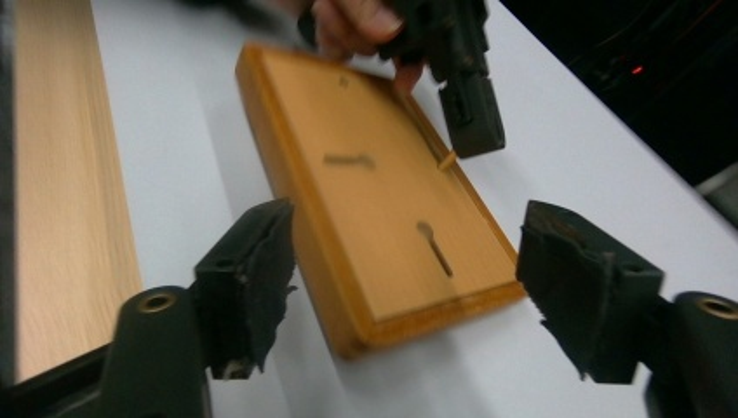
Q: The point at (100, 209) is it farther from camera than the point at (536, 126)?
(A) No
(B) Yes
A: A
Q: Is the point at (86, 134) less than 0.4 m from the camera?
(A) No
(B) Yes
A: B
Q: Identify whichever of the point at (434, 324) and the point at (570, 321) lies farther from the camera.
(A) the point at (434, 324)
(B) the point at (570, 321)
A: A
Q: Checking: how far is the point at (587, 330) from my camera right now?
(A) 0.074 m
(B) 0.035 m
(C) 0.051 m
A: A
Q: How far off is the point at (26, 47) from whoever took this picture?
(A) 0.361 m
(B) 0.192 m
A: B
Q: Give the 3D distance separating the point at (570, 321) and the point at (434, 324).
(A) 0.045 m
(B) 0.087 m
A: B
